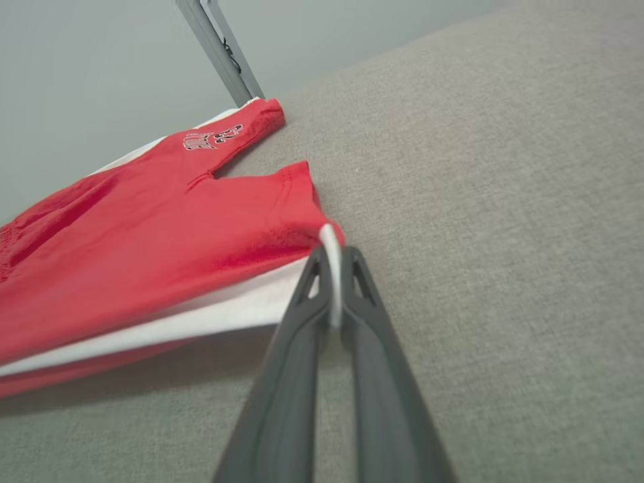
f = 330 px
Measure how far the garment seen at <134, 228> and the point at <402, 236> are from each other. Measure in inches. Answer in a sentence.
Between the garment seen at <134, 228> and the point at <402, 236>, the distance is 7.1 inches.
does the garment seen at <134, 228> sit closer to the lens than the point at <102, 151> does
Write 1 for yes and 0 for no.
1
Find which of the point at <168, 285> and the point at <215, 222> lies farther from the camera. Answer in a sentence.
As for the point at <168, 285> and the point at <215, 222>, the farther away is the point at <215, 222>.
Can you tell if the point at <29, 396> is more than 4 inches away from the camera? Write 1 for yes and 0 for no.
1
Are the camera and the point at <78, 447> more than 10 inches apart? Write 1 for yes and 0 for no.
0
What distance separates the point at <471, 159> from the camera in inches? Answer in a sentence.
The distance from the camera to the point at <471, 159> is 7.1 inches.
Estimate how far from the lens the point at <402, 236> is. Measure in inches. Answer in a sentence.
From the lens, the point at <402, 236> is about 6.5 inches away.
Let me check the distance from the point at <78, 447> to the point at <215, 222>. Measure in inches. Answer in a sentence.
The distance from the point at <78, 447> to the point at <215, 222> is 5.0 inches.
